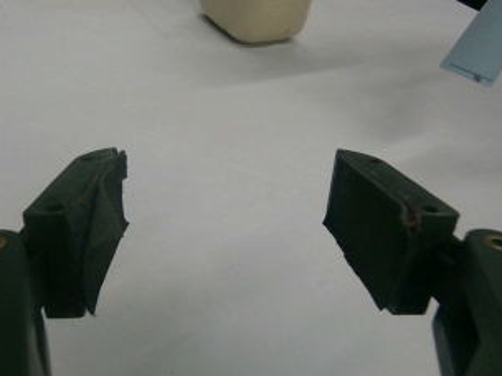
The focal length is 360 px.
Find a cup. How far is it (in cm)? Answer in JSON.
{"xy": [258, 18], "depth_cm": 29.4}
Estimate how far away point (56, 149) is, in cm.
18.9
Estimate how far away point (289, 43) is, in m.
0.33
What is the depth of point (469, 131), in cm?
28.8
